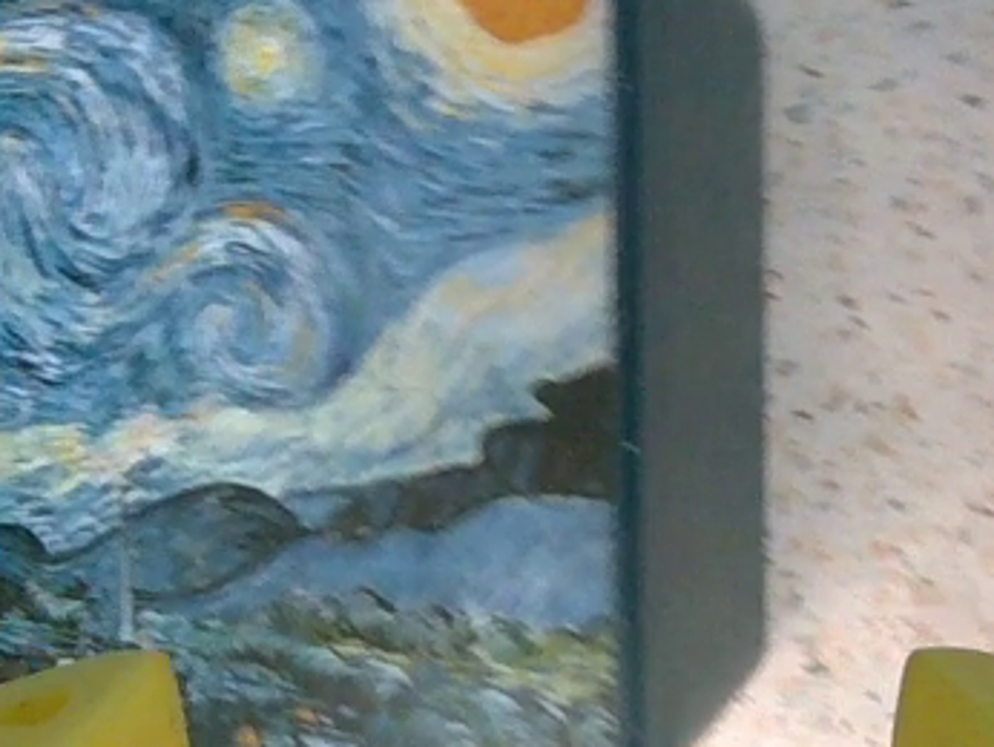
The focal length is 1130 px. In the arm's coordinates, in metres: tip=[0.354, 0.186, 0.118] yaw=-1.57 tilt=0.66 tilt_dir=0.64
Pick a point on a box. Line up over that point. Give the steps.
Box: pixel (199, 363)
Spot straight below the gripper: (664, 614)
Error right in the image ~ -0.063 m
Error up in the image ~ 0.028 m
Image right, in the arm's axes = (cos(yaw), sin(yaw)) = (cos(-1.57), sin(-1.57)) = (0.001, -1.000)
Image up, in the arm's axes = (-sin(yaw), cos(yaw)) = (1.000, 0.001)
Move = error right * image right + error up * image up = -0.063 * (0.001, -1.000) + 0.028 * (1.000, 0.001) = (0.028, 0.063) m
New position = tip + move = (0.354, 0.186) + (0.028, 0.063) = (0.382, 0.249) m
Distance to move = sqrt(0.028**2 + 0.063**2) = 0.069 m
Lined up to begin with (within 0.02 m)? 0.069 >= 0.02, so no
